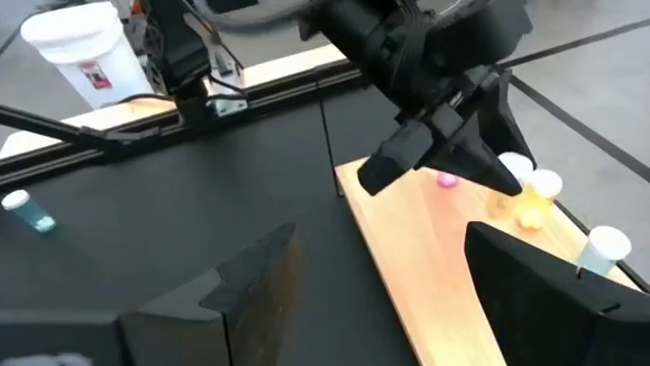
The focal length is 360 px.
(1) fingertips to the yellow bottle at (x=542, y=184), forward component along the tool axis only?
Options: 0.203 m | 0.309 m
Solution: 0.203 m
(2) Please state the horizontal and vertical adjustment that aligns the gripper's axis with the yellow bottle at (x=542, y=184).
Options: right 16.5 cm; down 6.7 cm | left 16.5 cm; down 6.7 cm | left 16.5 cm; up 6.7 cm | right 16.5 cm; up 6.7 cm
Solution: right 16.5 cm; down 6.7 cm
